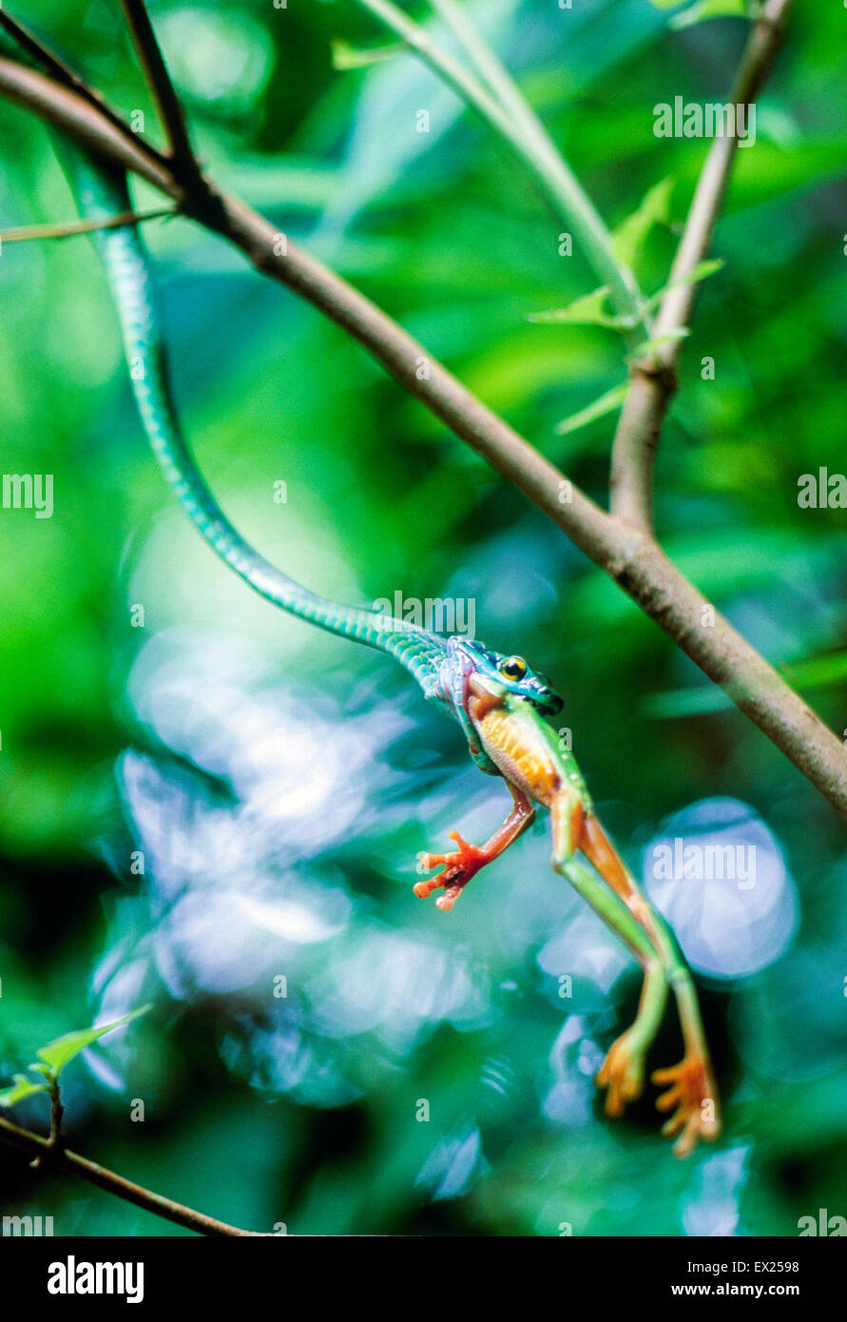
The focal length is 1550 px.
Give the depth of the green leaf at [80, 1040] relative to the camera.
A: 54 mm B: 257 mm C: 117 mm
B: 257 mm
